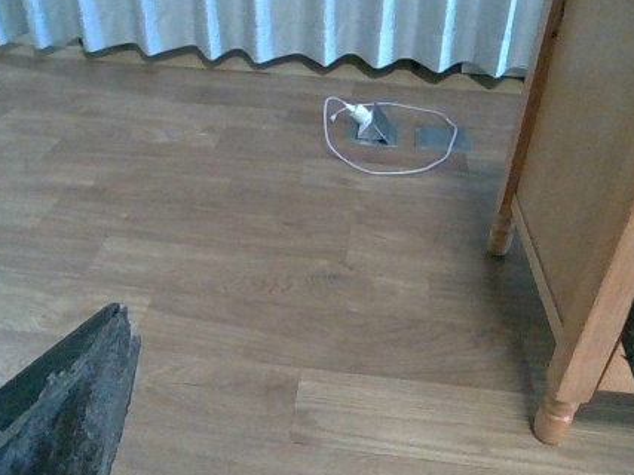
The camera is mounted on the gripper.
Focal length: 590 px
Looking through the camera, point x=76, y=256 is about 98 cm away.
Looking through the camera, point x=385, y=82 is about 166 cm away.
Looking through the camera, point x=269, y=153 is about 129 cm away.
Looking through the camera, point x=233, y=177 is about 120 cm away.
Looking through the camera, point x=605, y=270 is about 55 cm away.
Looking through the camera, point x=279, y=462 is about 69 cm away.
